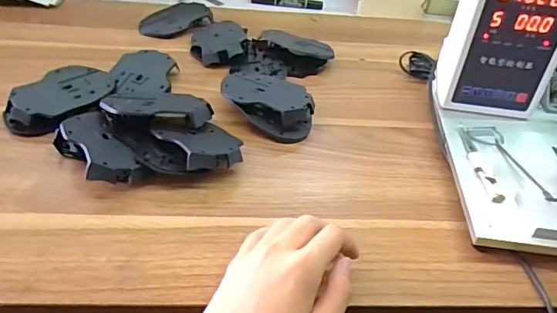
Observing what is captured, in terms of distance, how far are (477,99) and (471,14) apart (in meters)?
0.099

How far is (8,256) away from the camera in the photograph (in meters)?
0.373

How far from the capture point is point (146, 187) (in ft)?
1.462

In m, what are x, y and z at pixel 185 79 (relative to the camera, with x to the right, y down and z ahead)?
(-0.122, -0.101, 0.620)

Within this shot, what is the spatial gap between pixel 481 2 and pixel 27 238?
48.4cm

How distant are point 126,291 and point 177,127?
0.196m

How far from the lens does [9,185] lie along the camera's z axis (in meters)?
0.440

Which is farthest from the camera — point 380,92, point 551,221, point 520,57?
point 380,92

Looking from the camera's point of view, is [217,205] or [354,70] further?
[354,70]

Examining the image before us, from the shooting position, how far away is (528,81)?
52.8 cm

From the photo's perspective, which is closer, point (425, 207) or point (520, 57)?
point (425, 207)

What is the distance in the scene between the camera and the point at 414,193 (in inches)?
18.65

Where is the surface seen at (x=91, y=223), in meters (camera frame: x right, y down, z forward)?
(-0.162, 0.058, 0.407)

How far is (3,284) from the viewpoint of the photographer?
354 mm

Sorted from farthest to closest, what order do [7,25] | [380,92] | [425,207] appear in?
[7,25]
[380,92]
[425,207]

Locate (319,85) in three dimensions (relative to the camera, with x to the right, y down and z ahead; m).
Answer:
(0.054, -0.094, 0.623)

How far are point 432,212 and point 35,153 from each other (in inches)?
15.87

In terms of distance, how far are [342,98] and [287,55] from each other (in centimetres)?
12.8

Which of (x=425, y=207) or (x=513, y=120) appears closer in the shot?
(x=425, y=207)

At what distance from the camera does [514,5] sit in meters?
0.482

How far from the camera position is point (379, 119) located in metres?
0.570

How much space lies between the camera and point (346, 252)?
357 mm

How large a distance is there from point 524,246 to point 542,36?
0.768ft
